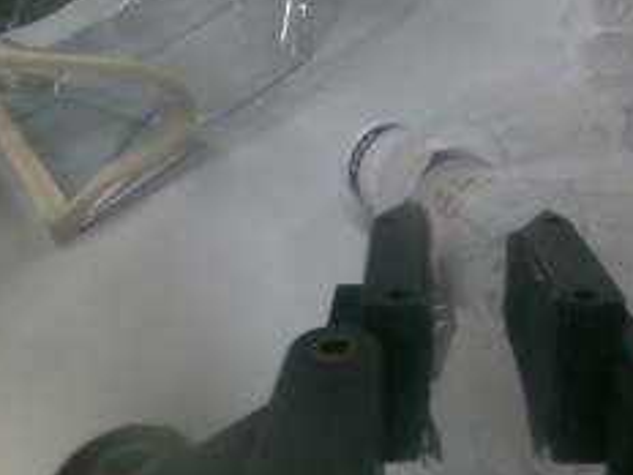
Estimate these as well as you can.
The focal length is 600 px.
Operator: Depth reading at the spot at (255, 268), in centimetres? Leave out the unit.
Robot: 18.5
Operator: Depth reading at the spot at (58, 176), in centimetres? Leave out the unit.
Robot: 25.9
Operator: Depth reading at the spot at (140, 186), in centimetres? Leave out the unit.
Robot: 24.1
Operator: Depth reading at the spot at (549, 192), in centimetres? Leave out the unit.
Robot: 9.9
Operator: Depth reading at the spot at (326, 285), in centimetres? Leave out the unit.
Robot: 17.0
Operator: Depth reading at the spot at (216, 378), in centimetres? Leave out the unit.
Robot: 16.4
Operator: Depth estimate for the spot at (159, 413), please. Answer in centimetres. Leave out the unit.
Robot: 16.4
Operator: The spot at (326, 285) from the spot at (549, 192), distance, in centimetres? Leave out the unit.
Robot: 8.3
